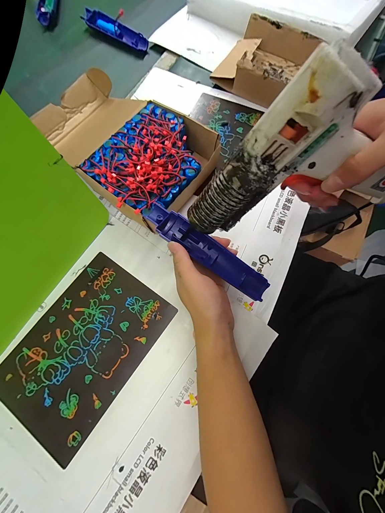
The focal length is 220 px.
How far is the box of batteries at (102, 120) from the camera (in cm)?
34.7
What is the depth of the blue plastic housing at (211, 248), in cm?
27.4
